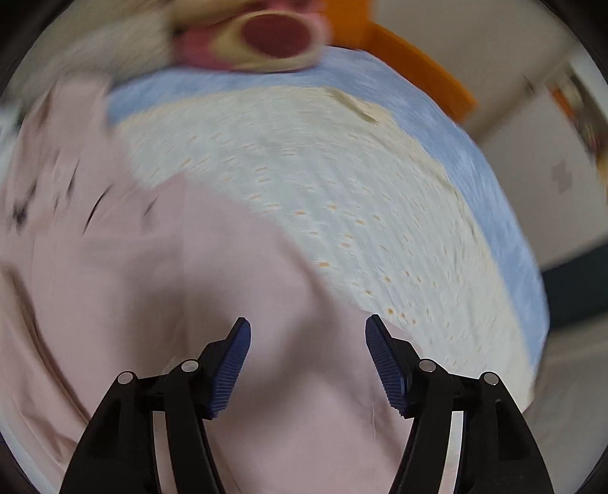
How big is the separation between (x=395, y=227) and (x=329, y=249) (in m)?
0.098

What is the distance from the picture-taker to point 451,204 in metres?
0.325

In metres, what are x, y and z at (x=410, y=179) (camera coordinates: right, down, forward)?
(0.158, -0.123, 0.310)

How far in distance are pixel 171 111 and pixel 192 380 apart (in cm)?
33.8

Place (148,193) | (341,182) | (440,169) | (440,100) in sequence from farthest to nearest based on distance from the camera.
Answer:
(440,100), (440,169), (341,182), (148,193)

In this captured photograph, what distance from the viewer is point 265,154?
244 mm

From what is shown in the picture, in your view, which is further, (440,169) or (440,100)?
(440,100)

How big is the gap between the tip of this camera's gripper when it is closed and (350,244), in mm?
120

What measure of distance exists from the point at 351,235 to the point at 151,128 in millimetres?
282

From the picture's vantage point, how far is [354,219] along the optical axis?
240 millimetres

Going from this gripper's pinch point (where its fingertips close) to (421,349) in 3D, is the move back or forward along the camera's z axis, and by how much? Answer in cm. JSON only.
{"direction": "forward", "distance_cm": 9.3}

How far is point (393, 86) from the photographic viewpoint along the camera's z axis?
479 mm

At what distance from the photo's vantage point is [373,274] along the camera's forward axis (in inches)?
9.03

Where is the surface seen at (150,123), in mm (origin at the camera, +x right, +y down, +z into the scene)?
(-204, -182, 215)

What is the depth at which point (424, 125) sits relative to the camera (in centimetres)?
42.0

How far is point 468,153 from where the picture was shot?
439 mm

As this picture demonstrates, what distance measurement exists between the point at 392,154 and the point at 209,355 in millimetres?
363

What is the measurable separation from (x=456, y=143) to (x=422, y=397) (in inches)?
24.01

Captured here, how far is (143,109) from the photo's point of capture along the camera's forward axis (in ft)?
0.754

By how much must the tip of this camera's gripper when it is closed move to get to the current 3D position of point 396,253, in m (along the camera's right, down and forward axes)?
(0.102, -0.045, 0.117)

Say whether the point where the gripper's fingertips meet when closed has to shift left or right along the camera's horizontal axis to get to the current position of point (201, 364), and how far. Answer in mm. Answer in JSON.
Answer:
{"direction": "left", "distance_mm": 38}

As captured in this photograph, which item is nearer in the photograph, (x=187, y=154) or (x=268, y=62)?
(x=187, y=154)

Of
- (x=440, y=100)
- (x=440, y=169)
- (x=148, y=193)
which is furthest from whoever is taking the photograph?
(x=440, y=100)

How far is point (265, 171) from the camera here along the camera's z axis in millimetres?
232

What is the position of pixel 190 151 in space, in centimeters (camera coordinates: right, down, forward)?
(-13.0, -12.5, 21.8)

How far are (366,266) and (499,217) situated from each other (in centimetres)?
42.9
